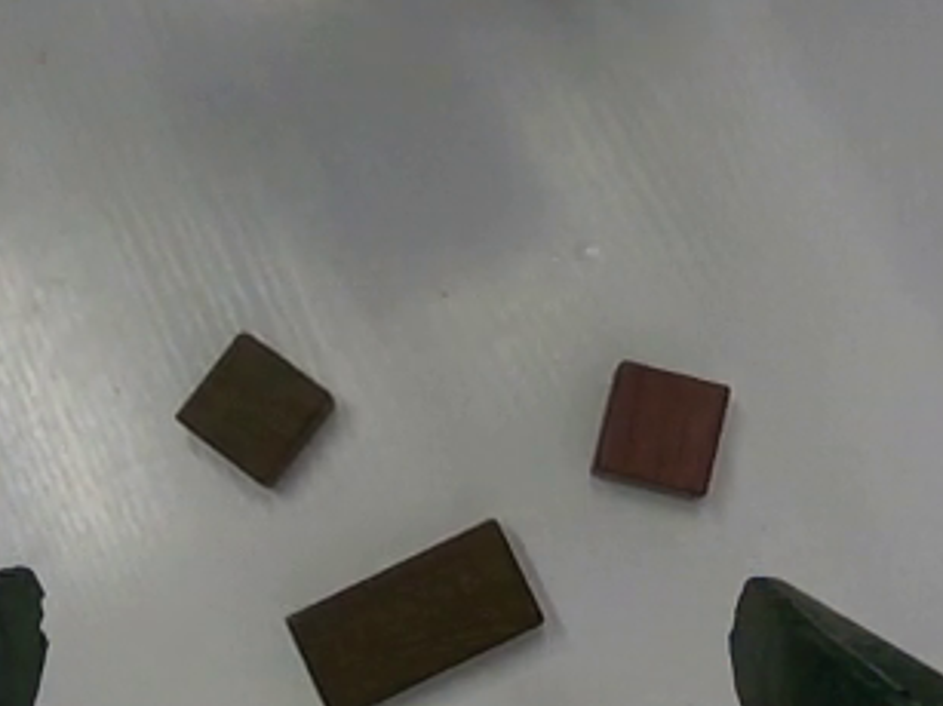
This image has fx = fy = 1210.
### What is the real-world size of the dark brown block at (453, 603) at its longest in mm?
It's about 58 mm long.

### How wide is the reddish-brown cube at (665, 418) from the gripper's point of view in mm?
29 mm, roughly.

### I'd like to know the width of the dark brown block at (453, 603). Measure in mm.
roughly 28 mm

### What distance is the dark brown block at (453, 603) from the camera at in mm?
Close to 305 mm.

